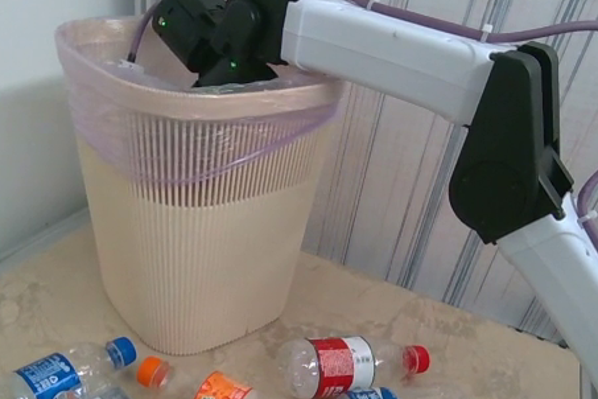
Ignore everything else; how wide is the loose orange cap, in inches? Just the number.
1.2
Q: distance between the red-labelled bottle at (328,363) and the loose orange cap at (151,369), in inches? Just the number.
6.9
From where this photo was taken, how far away is the red-labelled bottle, in inches? Just the number.
20.1
